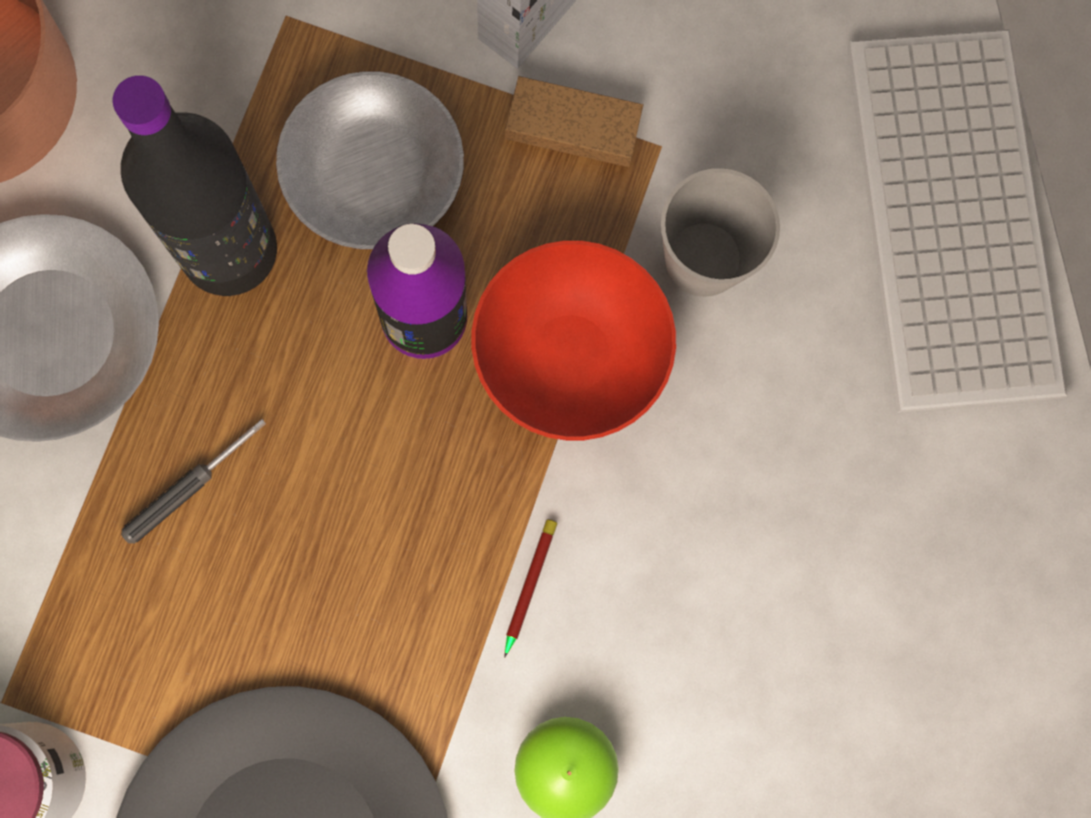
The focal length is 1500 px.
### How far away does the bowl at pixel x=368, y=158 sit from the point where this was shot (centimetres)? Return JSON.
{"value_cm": 117.6}

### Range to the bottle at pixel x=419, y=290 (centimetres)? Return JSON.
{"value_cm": 100.3}

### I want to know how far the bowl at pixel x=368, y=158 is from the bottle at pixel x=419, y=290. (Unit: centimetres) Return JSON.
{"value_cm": 21.5}

